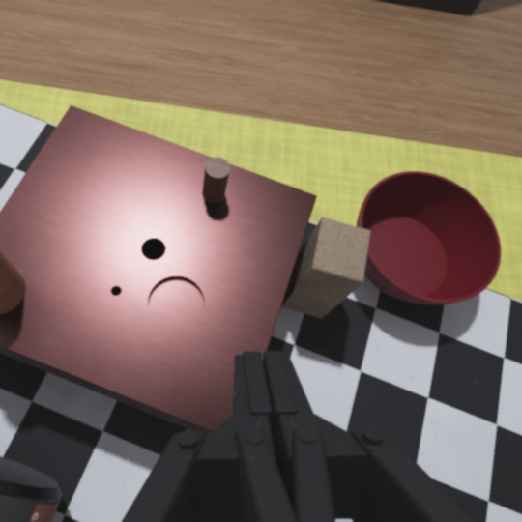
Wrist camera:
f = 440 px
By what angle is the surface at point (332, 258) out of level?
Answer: 0 deg.
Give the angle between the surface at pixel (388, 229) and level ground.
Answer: 0 deg.
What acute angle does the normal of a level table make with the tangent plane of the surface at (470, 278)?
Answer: 19 deg.
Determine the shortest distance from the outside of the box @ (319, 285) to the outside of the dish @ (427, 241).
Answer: 1 cm.
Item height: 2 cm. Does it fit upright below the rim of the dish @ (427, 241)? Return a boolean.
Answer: True
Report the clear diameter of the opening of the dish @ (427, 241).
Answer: 10 cm.
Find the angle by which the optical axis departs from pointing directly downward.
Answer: 25 deg.
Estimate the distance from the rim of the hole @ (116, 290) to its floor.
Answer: 1 cm.
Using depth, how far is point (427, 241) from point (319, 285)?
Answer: 14 cm.
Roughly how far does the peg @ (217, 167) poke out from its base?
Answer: 3 cm.
